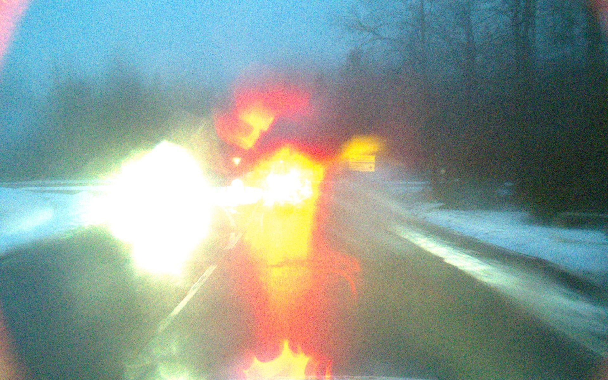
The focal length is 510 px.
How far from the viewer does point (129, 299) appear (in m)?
6.60

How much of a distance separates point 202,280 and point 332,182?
1428 inches

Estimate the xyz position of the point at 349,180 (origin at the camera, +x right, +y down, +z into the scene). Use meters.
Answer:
(3.48, -0.50, 43.97)

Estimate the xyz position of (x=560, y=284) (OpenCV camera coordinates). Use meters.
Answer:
(3.53, 1.31, 7.17)

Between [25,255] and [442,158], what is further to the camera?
[442,158]

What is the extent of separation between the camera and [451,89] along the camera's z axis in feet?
97.1

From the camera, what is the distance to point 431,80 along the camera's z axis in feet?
110

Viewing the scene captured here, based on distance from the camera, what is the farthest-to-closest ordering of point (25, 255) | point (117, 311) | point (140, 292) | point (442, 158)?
point (442, 158)
point (25, 255)
point (140, 292)
point (117, 311)

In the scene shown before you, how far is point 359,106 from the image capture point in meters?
43.4

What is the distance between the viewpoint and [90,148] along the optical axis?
21.8 meters

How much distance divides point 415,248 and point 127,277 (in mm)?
6394

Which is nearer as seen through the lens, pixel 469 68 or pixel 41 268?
pixel 41 268

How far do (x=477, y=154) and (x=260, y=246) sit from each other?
18550 millimetres

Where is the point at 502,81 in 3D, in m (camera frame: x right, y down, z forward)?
(8.73, -4.53, 23.02)

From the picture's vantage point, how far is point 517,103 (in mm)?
20678

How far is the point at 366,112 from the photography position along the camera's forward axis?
142 ft

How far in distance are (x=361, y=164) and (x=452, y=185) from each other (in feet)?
59.5

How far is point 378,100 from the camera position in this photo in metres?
43.2

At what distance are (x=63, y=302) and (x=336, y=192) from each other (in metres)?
37.9

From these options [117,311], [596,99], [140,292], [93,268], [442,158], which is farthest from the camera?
[442,158]

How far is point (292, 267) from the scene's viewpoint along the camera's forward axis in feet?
30.4

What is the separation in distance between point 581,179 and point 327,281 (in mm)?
13522

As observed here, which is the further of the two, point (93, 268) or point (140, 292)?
point (93, 268)
